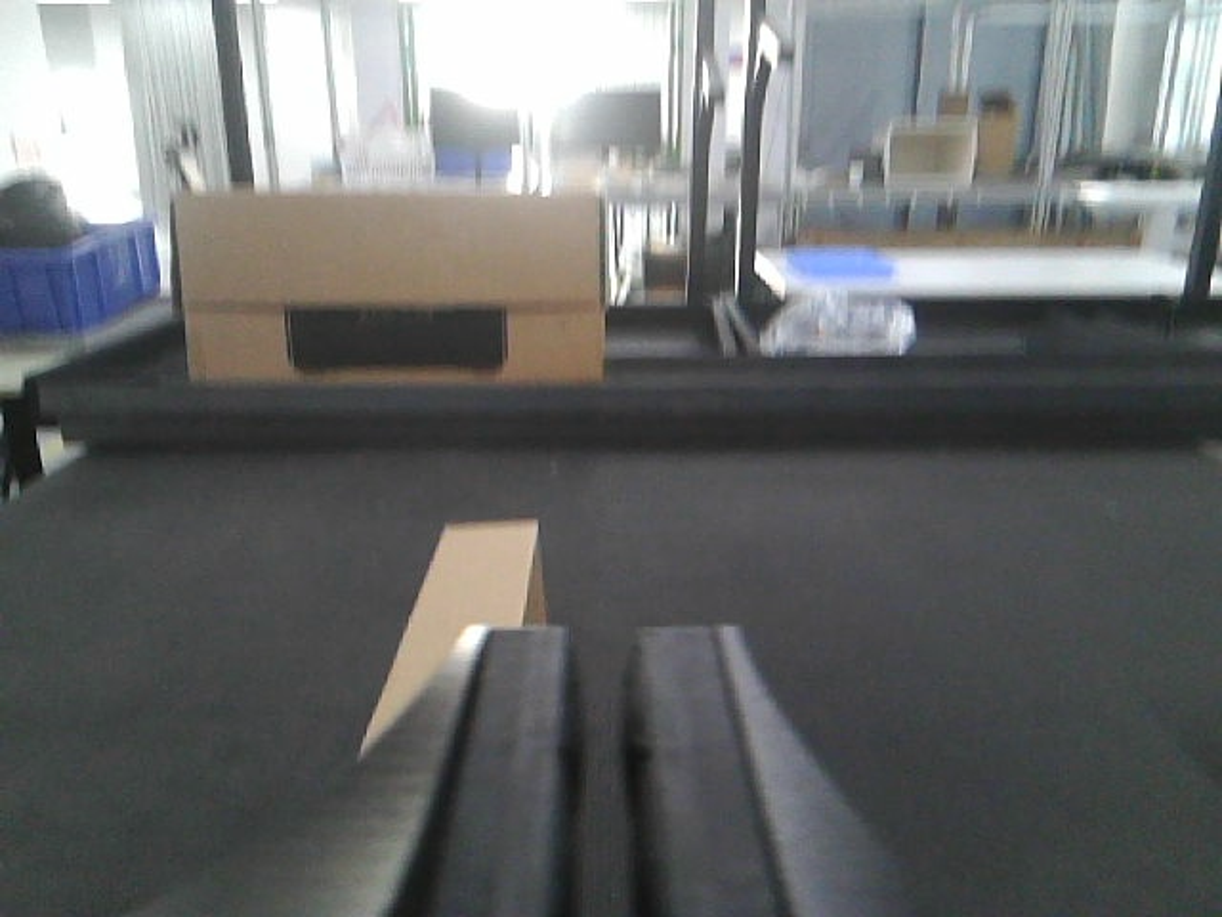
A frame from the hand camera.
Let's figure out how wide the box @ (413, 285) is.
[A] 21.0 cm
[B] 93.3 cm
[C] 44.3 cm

A

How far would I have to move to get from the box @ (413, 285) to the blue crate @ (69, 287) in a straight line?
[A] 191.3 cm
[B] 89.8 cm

B

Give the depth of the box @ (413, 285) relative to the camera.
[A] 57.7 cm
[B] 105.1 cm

B

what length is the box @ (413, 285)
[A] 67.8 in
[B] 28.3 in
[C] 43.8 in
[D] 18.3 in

D

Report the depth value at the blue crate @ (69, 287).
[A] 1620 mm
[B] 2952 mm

A

